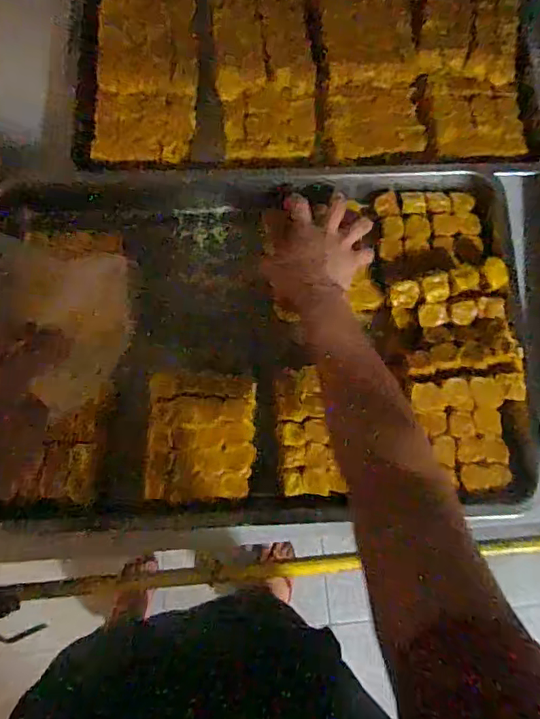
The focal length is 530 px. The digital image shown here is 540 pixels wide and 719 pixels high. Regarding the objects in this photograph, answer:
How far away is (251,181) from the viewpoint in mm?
647

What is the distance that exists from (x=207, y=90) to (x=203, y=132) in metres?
0.05

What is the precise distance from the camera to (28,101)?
0.77m

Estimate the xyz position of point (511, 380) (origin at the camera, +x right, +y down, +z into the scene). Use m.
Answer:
(0.246, 0.021, 0.539)

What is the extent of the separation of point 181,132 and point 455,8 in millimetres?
384

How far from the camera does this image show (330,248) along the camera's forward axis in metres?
0.56

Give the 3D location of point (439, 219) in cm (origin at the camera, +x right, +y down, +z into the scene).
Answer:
(19.8, -16.4, 61.0)

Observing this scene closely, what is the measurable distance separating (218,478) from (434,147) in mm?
472

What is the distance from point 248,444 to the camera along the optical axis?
558 millimetres

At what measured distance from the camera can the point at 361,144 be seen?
641mm

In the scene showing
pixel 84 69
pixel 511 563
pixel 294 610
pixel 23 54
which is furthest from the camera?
pixel 511 563

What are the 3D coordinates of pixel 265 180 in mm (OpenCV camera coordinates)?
(-5, -220, 645)

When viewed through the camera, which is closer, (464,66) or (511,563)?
(464,66)

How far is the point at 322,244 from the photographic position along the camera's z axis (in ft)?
1.84

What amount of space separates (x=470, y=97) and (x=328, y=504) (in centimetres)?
52.3

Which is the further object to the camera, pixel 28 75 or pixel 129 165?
pixel 28 75

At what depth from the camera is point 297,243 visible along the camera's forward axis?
1.922 feet

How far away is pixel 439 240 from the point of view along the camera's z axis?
1.987 feet

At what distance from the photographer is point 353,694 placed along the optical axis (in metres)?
0.48

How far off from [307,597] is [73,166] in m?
0.55

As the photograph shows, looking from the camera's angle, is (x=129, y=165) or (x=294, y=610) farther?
(x=129, y=165)

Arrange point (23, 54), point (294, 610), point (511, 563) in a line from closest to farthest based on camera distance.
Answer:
point (294, 610) < point (23, 54) < point (511, 563)

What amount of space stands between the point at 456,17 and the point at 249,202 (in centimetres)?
35.5
